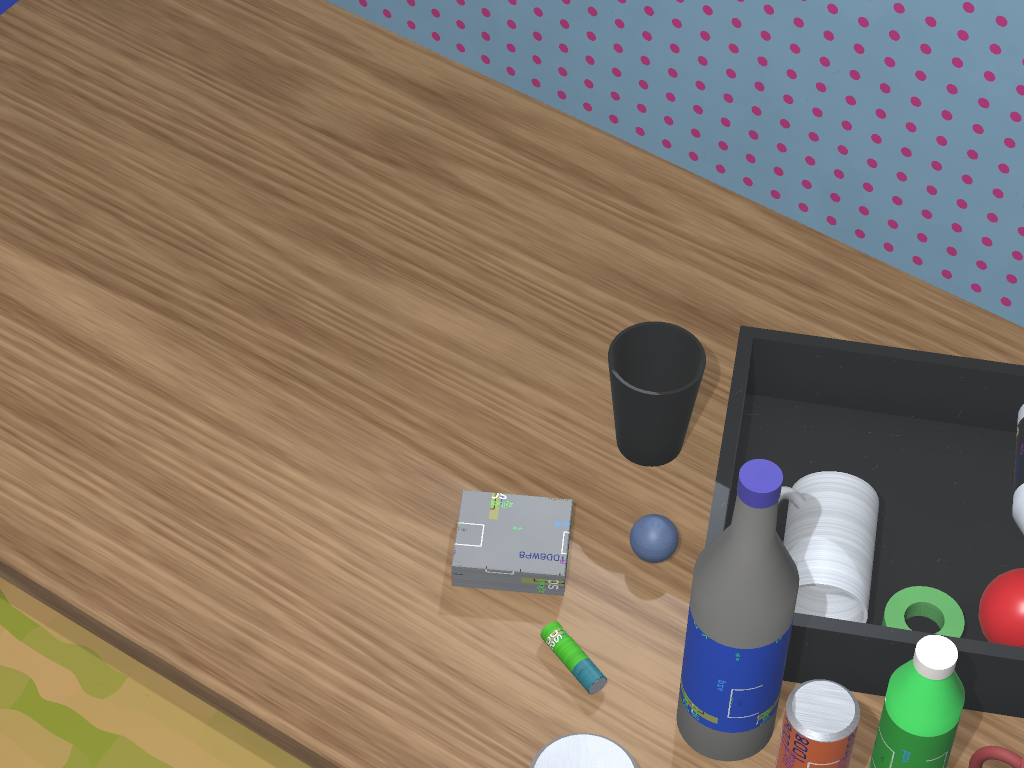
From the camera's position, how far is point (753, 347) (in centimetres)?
205.4

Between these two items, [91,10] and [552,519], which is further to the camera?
[91,10]

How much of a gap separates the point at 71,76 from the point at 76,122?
0.07 metres

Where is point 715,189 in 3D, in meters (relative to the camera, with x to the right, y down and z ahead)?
(0.190, -0.181, 2.268)

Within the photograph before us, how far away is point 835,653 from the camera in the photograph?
6.133ft

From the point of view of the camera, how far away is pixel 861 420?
208.1cm

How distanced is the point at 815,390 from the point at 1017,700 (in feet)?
1.12

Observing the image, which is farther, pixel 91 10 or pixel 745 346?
pixel 91 10

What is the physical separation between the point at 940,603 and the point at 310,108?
31.43 inches

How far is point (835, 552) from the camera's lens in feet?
6.23

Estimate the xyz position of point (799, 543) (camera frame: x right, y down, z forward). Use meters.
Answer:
(0.226, 0.126, 1.915)

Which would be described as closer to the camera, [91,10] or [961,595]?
[961,595]

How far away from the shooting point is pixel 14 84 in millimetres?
2349

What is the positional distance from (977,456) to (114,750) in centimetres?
112.9

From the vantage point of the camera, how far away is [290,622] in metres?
1.94

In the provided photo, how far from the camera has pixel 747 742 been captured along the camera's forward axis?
1.84 metres

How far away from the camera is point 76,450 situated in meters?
2.05
